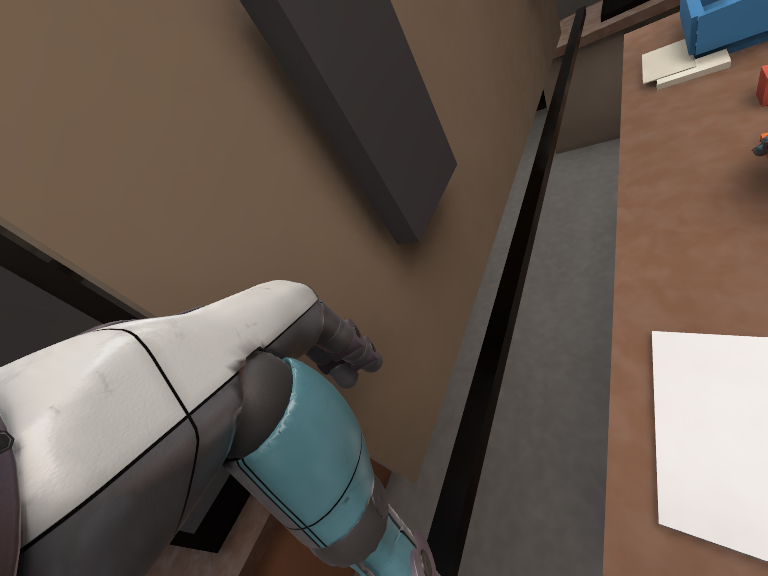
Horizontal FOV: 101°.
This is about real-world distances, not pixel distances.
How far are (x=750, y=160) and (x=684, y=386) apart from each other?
0.51 m

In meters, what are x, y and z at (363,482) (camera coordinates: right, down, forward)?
(-0.007, 0.064, 0.103)

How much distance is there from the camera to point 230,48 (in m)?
0.24

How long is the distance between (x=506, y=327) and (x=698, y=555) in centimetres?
30.3

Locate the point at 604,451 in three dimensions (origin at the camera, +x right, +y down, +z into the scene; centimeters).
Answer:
(76.9, 57.1, 109.8)

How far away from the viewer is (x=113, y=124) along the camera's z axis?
0.18 m

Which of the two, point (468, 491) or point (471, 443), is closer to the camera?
point (468, 491)

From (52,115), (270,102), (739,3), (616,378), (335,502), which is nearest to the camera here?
(335,502)

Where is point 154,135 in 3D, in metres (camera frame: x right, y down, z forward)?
(-0.146, -0.097, 0.201)

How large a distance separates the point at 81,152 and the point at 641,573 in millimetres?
615

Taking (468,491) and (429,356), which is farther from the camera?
(429,356)

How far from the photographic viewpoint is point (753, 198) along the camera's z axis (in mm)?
549

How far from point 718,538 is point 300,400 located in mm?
497

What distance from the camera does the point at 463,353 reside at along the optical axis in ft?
5.40

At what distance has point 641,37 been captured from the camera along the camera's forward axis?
44.48 inches

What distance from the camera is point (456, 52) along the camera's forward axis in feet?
1.76

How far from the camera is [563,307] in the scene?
5.025 feet

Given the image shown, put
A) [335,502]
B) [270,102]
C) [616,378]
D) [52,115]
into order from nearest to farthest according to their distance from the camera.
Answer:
1. [335,502]
2. [52,115]
3. [270,102]
4. [616,378]

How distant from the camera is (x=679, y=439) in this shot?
1.283 feet

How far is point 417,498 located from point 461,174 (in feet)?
4.29

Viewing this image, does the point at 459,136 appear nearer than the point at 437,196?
No

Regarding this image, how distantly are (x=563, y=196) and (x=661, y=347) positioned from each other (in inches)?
73.89

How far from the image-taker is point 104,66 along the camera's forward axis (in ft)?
0.60
